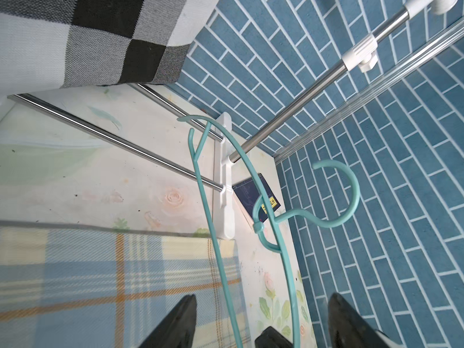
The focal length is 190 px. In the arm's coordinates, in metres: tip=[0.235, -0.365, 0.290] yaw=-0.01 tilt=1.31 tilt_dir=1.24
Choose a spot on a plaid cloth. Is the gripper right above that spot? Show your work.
Plaid cloth: at (85, 288)
Spot straight below the gripper: (90, 333)
Gap right in the picture ≈ -0.024 m
Gap up in the picture ≈ 0.043 m
Picture right, in the arm's axes = (cos(yaw), sin(yaw)) = (cos(-0.01), sin(-0.01)) = (1.000, -0.010)
Picture up, in the arm's axes = (-sin(yaw), cos(yaw)) = (0.010, 1.000)
Move = gap right × picture right + gap up × picture up = -0.024 × (1.000, -0.010) + 0.043 × (0.010, 1.000) = (-0.024, 0.043) m
Target = tip + move = (0.235, -0.365) + (-0.024, 0.043) = (0.211, -0.322) m
Distance to move = √((-0.024)² + 0.043²) = 0.049 m
Lined up (within 0.02 m)? 0.049 ≥ 0.02, so no
